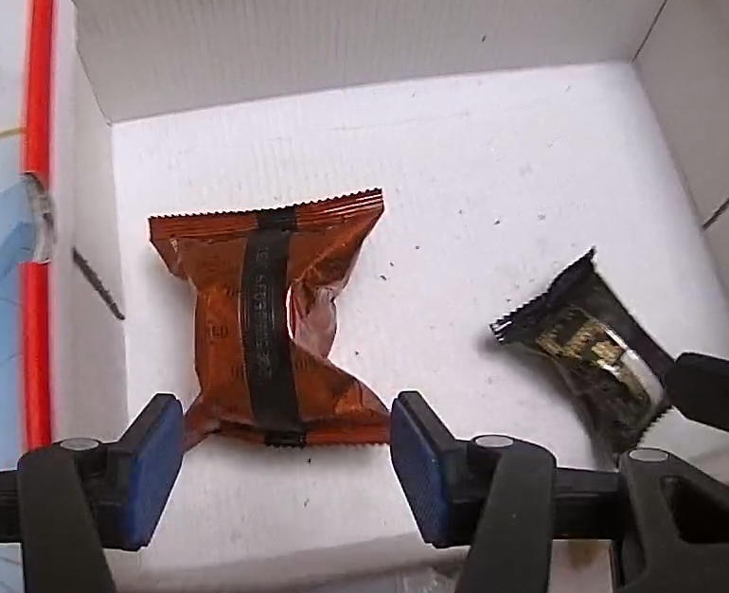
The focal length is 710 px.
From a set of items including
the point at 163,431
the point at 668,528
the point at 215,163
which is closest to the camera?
the point at 668,528

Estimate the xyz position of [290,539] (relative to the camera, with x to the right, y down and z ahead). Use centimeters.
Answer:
(-2.6, 9.2, 25.6)

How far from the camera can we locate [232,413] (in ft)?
0.754

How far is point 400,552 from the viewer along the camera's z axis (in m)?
0.258

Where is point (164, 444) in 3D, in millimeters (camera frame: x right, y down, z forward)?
(-35, 26, 119)

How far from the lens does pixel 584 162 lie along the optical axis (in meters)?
0.323

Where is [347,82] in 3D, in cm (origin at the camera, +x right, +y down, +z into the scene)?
(-0.7, -9.9, 32.1)

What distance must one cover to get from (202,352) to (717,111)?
0.242 meters

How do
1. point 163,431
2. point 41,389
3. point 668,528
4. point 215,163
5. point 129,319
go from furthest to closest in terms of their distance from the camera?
point 215,163
point 129,319
point 41,389
point 163,431
point 668,528

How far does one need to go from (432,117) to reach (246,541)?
0.203 metres

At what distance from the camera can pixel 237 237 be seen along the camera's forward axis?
0.243 metres

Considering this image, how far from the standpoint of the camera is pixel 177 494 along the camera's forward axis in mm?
258

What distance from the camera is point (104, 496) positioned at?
0.096 m

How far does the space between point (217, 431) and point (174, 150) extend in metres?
0.135

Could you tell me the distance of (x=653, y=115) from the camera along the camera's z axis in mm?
337

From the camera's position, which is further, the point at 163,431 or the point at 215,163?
the point at 215,163

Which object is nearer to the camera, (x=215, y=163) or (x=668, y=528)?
(x=668, y=528)

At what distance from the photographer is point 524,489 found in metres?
0.092

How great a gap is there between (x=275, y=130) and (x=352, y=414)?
14.5 cm

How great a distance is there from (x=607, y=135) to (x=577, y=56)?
44mm

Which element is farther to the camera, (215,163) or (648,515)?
(215,163)

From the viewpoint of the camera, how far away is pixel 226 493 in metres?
0.260

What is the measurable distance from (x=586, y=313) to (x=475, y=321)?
48 millimetres
